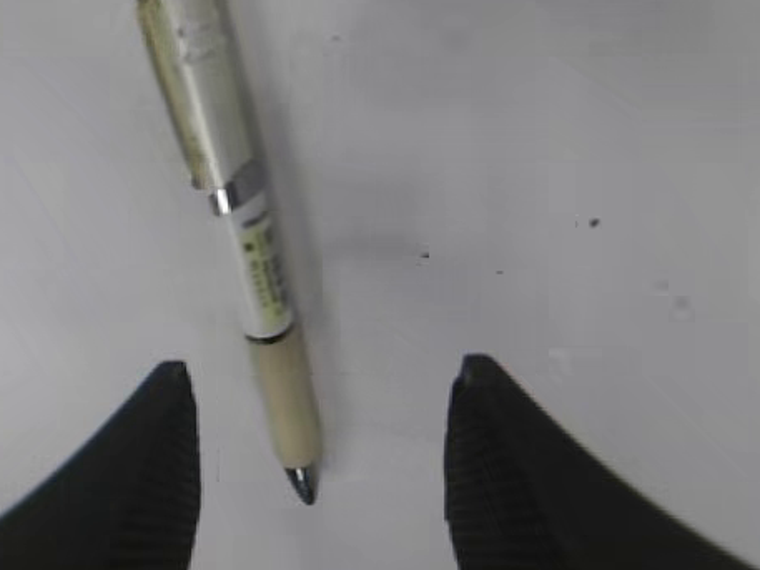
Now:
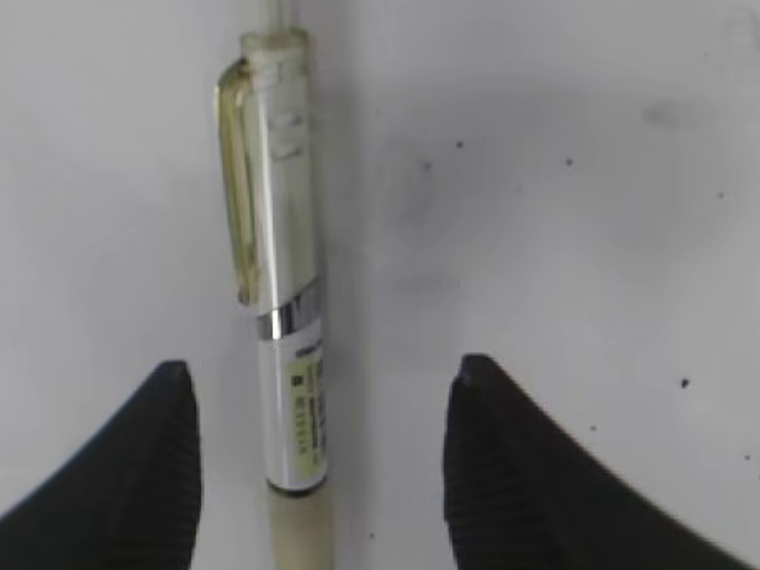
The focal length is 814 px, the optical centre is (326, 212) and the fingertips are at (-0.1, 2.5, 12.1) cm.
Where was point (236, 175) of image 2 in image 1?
[167, 77]
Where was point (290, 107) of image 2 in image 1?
[197, 15]
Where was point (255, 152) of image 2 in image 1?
[175, 56]
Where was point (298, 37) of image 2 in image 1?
out of view
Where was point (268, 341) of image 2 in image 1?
[220, 216]
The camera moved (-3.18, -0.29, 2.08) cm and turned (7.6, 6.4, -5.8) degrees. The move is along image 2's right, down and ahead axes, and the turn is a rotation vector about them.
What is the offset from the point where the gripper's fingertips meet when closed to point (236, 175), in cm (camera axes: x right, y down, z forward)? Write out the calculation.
In image 1: (167, 77)
Lens distortion: small
Corrected for the turn = (167, 77) rotated by (-7.6, -6.4, 5.8) degrees = (83, 164)
Disparity in x = 83 - 236 = -153 px
Pixels from centre = 83 - 326 = -243 px
Depth = (focal length * move right - pixels from centre * move ahead) / disparity = (814 * (-3.18) - (-243) * 2.08) / (-153) = (-2588.52 - (-505.44)) / (-153) = -2083.08 / (-153) = 13.6 cm
Right of the camera = (x - centre x) * depth / focal length = (236 - 326) * 13.6 / 814 = -1.5 cm
Down from the camera = (y - centre y) * depth / focal length = (175 - 212) * 13.6 / 814 = -0.6 cm
Offset = (right, down, depth) - fingertips = (-1.5, -0.6, 13.6) - (-0.1, 2.5, 12.1) = (-1.4, -3.1, 1.5) cm
Would the fingertips close on that exact spot? no
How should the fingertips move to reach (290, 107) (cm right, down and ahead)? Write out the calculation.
In image 1: (197, 15)
Lens distortion: small
Corrected for the turn = (197, 15) rotated by (-7.6, -6.4, 5.8) degrees = (121, 107)
Disparity in x = 121 - 290 = -169 px
Pixels from centre = 121 - 326 = -205 px
Depth = (focal length * move right - pixels from centre * move ahead) / disparity = (814 * (-3.18) - (-205) * 2.08) / (-169) = (-2588.52 - (-426.4)) / (-169) = -2162.12 / (-169) = 12.8 cm
Right of the camera = (x - centre x) * depth / focal length = (290 - 326) * 12.8 / 814 = -0.6 cm
Down from the camera = (y - centre y) * depth / focal length = (107 - 212) * 12.8 / 814 = -1.7 cm
Offset = (right, down, depth) - fingertips = (-0.6, -1.7, 12.8) - (-0.1, 2.5, 12.1) = (-0.5, -4.2, 0.7) cm
Would the fingertips close on that exact spot? no
